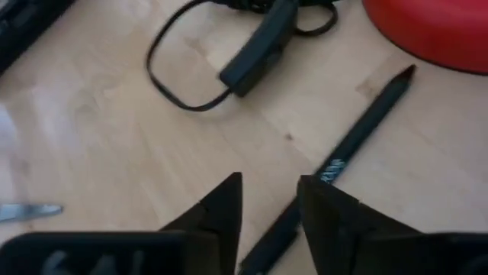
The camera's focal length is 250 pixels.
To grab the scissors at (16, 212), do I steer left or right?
left
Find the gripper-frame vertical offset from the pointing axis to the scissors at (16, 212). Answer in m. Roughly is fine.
down: 0.07 m
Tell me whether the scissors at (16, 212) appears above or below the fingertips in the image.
below
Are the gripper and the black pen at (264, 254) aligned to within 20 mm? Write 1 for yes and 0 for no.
0
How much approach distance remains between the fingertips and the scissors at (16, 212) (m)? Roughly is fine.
0.07 m
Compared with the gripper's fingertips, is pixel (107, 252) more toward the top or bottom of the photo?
bottom
